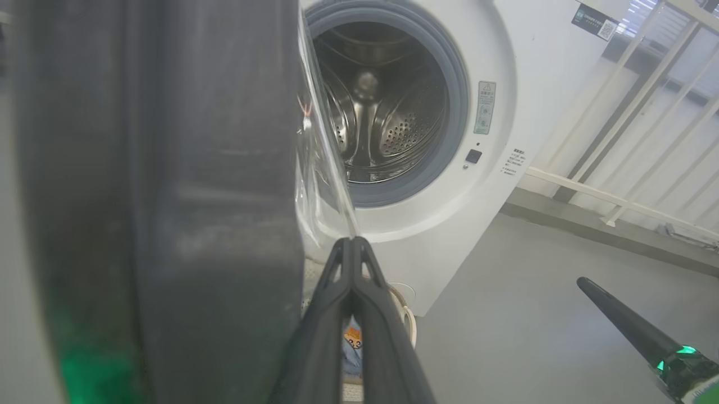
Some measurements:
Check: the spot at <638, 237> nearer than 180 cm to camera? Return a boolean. true
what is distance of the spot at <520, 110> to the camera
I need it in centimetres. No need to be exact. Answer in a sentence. The spot at <520, 110> sits 40 cm from the camera.
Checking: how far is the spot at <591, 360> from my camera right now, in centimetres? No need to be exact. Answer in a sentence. The z-distance from the camera to the spot at <591, 360> is 74 cm.
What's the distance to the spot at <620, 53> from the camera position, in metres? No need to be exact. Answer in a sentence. Seen from the camera, the spot at <620, 53> lies at a depth of 0.97 m.
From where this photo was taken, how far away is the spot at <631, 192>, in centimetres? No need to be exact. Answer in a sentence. The spot at <631, 192> has a depth from the camera of 120 cm.
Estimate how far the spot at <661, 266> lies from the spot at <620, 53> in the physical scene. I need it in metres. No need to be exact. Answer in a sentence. The actual distance between the spot at <620, 53> and the spot at <661, 266> is close to 1.02 m.
